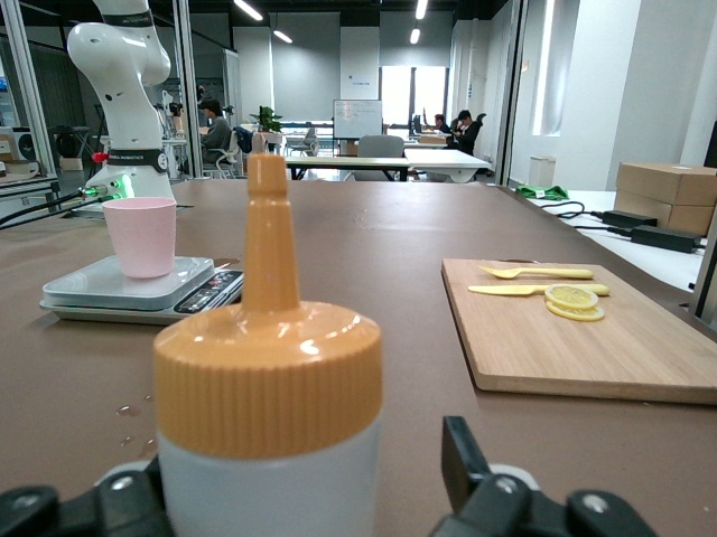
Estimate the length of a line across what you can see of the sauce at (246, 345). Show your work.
True size: about 4.9 cm
Edges: (154, 345), (381, 345)
Apparent size = 381 - 154 = 227 px
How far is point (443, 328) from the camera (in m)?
0.473
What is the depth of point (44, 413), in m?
0.323
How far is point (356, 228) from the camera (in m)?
0.929
